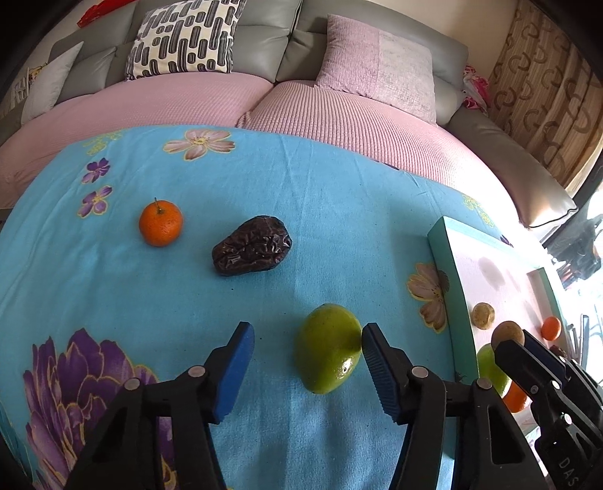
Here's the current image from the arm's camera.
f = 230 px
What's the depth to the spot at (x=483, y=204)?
333 millimeters

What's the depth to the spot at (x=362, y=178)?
250 millimeters

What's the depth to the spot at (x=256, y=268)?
148 millimeters

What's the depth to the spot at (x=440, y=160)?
380 millimeters

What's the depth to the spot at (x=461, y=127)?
634 millimeters

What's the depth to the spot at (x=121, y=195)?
160 millimeters

